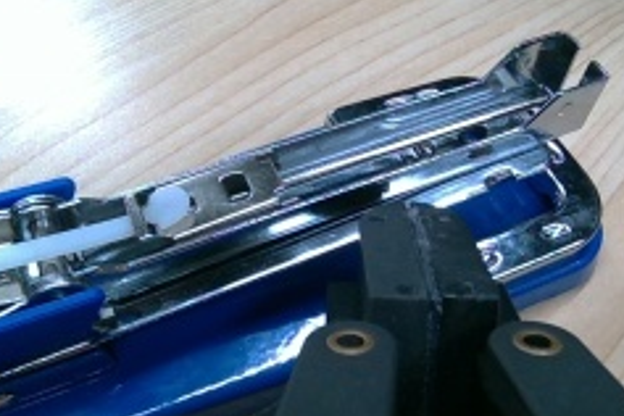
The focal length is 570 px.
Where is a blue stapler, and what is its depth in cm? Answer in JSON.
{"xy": [35, 322], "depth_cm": 8.2}
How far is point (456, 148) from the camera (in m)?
0.113
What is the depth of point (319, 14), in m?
0.179
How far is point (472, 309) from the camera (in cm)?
7.2
